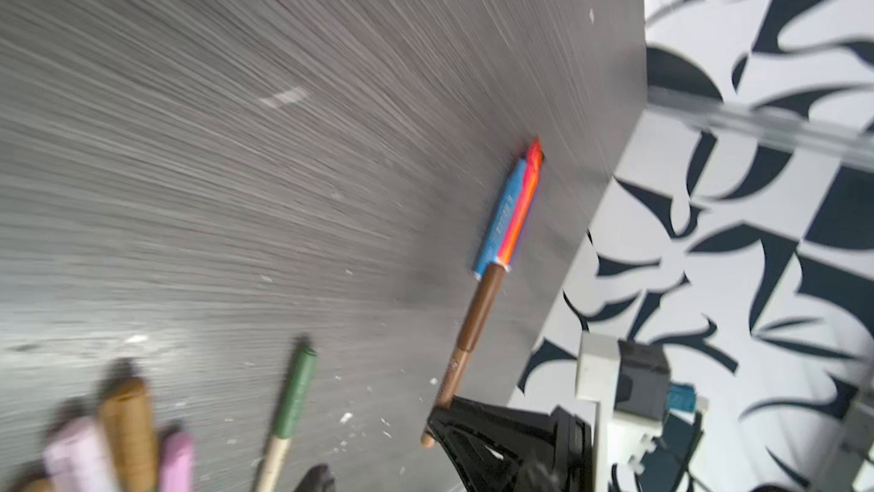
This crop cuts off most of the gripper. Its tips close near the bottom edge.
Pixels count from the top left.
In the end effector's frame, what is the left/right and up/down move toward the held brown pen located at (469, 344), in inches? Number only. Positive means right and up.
[+1.3, -3.0]
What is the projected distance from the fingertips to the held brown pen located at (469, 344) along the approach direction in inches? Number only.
5.8
